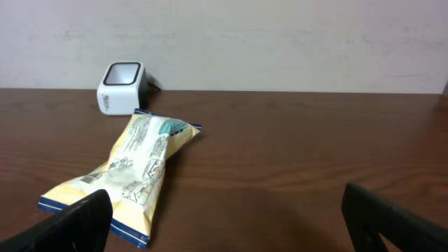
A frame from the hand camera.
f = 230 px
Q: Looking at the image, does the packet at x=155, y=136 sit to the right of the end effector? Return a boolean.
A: false
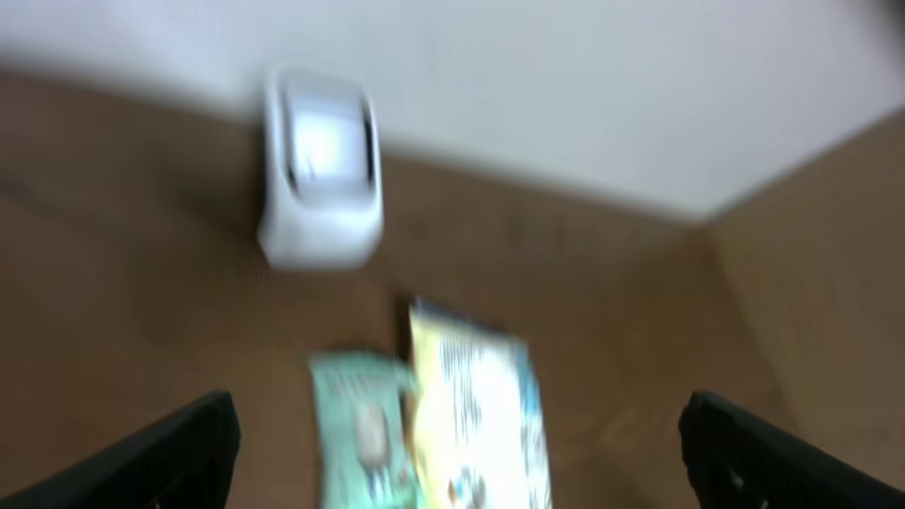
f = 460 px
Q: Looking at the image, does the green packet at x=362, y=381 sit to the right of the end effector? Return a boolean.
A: false
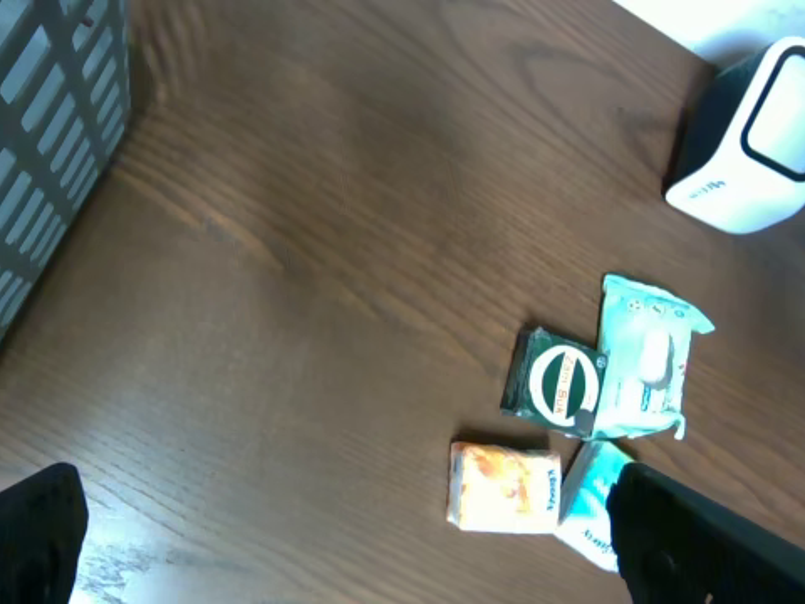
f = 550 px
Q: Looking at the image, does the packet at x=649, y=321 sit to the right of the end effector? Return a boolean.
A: true
